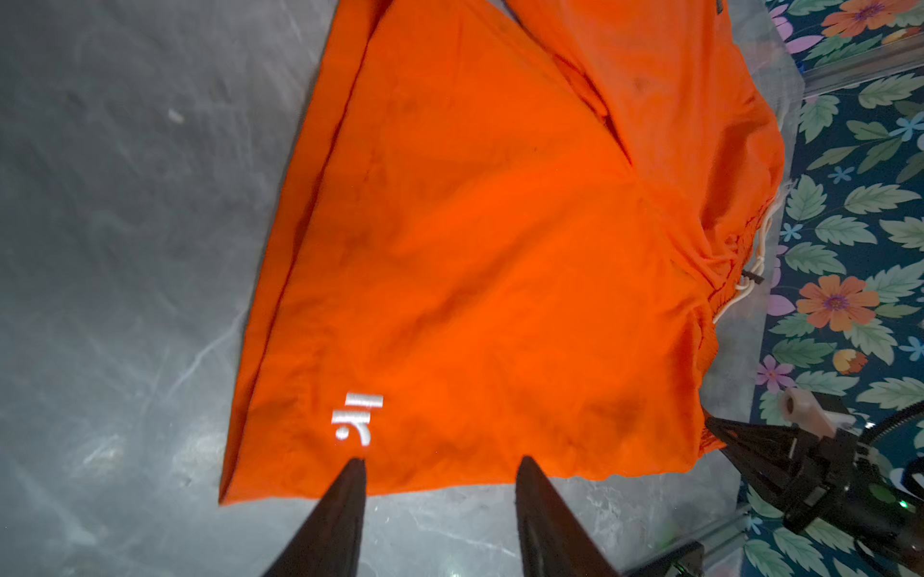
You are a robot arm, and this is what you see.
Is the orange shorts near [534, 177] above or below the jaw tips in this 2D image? Above.
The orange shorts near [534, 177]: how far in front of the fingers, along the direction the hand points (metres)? 0.187 metres.
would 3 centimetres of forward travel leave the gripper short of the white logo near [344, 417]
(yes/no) Yes.
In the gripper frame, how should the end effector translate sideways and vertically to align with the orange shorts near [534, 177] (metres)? 0.071 metres to the right; 0.052 metres up.
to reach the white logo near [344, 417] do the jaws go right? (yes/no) No.
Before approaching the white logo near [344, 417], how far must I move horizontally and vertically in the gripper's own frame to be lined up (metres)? 0.055 metres to the left; 0.056 metres down.
